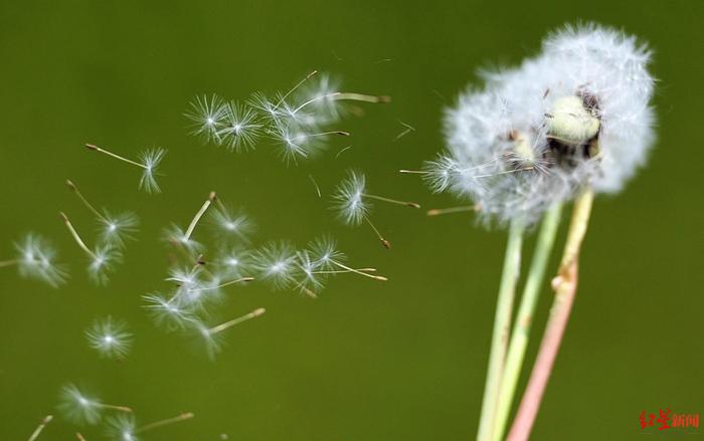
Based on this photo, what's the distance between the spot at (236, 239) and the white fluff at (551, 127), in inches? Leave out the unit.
2.5
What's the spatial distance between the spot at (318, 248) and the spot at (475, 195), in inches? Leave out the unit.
1.3
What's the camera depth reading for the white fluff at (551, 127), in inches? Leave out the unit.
7.7
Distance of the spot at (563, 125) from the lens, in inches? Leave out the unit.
7.7
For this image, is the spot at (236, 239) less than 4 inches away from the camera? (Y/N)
N
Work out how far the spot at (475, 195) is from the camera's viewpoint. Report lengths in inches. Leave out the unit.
8.3
